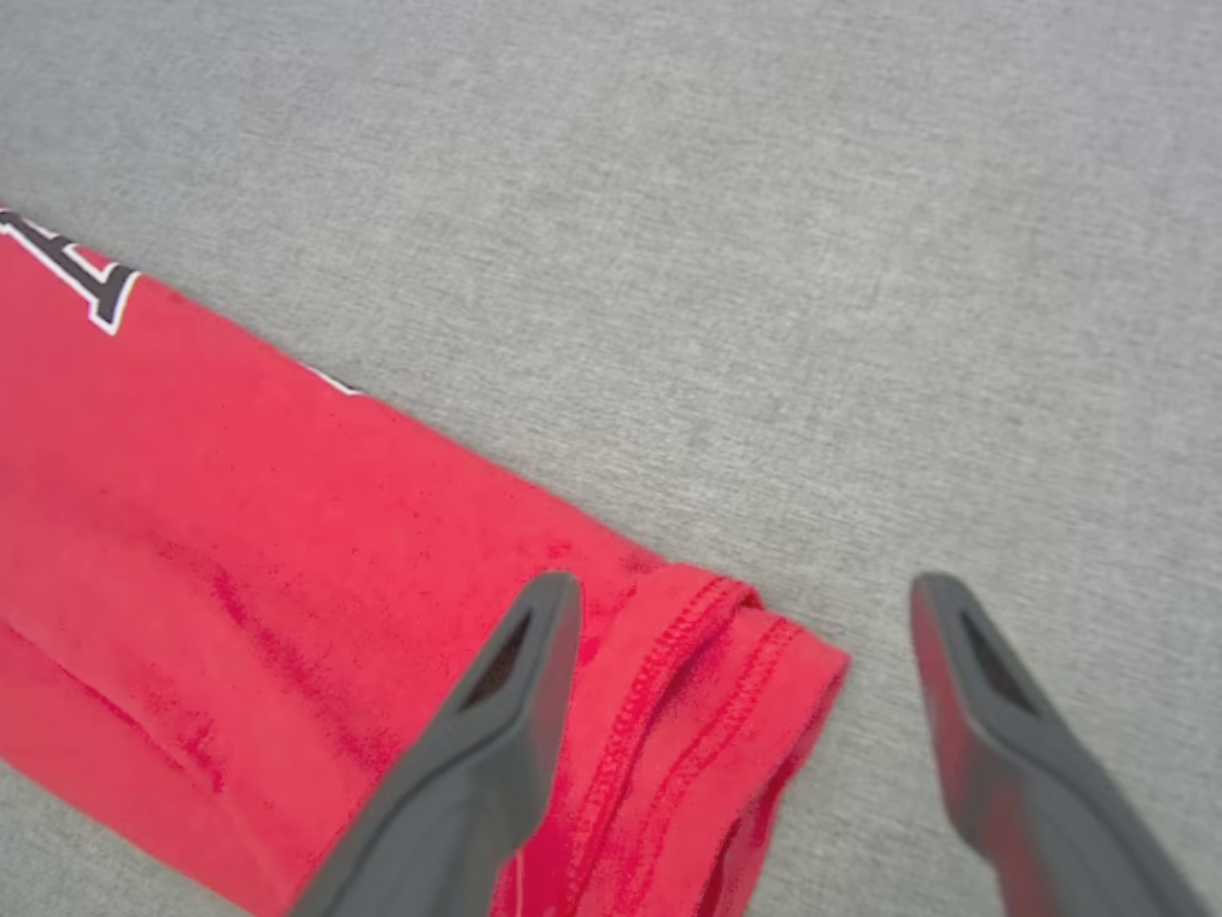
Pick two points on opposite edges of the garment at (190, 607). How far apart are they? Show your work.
True size: about 12.9 cm
Edges: (80, 806), (320, 375)
Size in pixels = sqrt((320 - 80)^2 + (806 - 375)^2) = 493 px
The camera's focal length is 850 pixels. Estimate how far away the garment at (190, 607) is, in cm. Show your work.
Distance from the camera = focal length * true size / size in pixels = 850 * 12.9 / 493 = 22.2 cm
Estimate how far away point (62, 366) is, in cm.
24.4
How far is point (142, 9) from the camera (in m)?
0.32
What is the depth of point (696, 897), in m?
0.18
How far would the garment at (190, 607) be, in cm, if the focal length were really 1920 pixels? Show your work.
Distance from the camera = focal length * true size / size in pixels = 1920 * 12.9 / 493 = 50.2 cm
